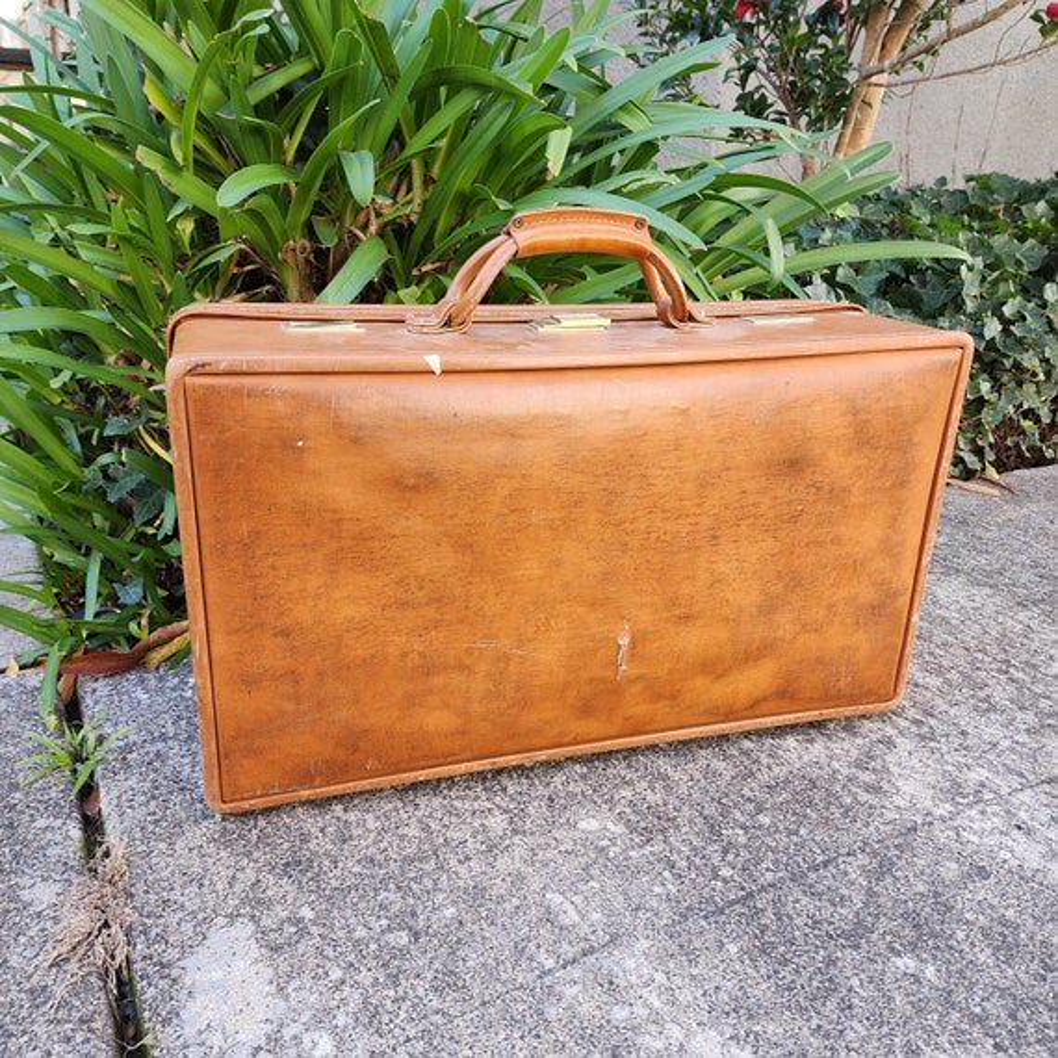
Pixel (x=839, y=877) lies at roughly 1118 mm from the camera.
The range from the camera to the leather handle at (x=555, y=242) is 1165 mm.
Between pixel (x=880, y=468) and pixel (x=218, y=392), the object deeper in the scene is pixel (x=880, y=468).
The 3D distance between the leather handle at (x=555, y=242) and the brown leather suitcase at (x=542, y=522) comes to 223 mm.
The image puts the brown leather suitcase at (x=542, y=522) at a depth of 1133 mm.
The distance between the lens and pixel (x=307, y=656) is 1115 mm.
